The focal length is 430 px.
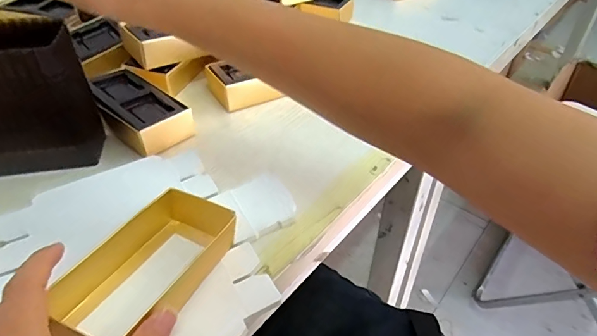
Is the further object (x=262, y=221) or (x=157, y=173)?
(x=157, y=173)

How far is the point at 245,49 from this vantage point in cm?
25.8

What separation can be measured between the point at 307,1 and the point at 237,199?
0.362 meters

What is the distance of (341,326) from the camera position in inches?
18.65

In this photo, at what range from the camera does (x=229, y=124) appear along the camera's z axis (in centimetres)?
44.2

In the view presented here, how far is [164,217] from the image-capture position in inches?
13.13

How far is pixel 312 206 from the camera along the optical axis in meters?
0.363

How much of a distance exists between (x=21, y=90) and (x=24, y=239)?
0.365ft

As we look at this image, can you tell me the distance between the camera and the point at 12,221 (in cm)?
34.4

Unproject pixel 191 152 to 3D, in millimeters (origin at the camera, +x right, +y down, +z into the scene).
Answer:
(-96, -14, 399)

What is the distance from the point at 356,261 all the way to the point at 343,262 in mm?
44

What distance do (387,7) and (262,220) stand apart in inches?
20.71

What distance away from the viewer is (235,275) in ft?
0.999

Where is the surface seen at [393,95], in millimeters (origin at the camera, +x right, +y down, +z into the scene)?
(53, -41, 237)

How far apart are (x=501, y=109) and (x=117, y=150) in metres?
0.340

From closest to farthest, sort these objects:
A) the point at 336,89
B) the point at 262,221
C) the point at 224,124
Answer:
the point at 336,89 < the point at 262,221 < the point at 224,124

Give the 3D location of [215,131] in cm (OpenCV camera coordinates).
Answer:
(-8.1, -3.7, 43.5)

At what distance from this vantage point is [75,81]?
369 millimetres

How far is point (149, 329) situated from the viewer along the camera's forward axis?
23.2 centimetres

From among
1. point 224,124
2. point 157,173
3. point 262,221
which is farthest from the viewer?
point 224,124

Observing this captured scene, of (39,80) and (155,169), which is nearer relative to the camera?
(39,80)

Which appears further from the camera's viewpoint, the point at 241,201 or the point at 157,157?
the point at 157,157

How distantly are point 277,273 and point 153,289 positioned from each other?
0.275ft
